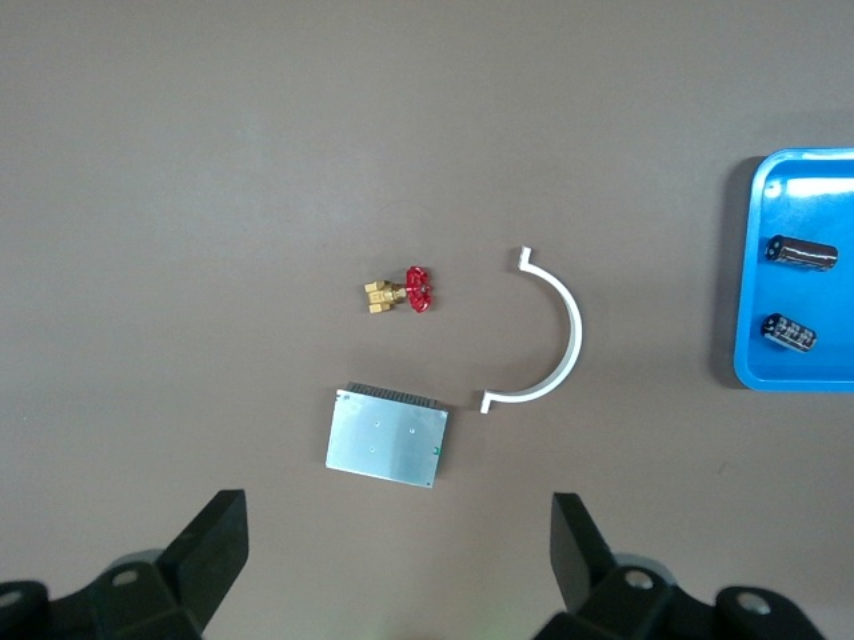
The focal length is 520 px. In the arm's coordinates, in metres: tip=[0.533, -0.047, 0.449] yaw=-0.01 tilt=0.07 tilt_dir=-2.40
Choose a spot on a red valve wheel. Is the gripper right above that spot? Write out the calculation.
Red valve wheel: pixel (419, 287)
Where the gripper would land: (441, 327)
Offset right in the image ≈ -0.021 m
Offset up in the image ≈ 0.050 m
Image right, in the arm's axes = (cos(yaw), sin(yaw)) = (cos(-0.01), sin(-0.01)) = (1.000, -0.010)
Image up, in the arm's axes = (-sin(yaw), cos(yaw)) = (0.010, 1.000)
Move = offset right × image right + offset up × image up = -0.021 × (1.000, -0.010) + 0.050 × (0.010, 1.000) = (-0.021, 0.050) m
New position = tip + move = (0.533, -0.047) + (-0.021, 0.050) = (0.512, 0.003) m
Length of the move = √((-0.021)² + 0.050²) = 0.054 m
Lined up (within 0.02 m)? 0.054 ≥ 0.02, so no
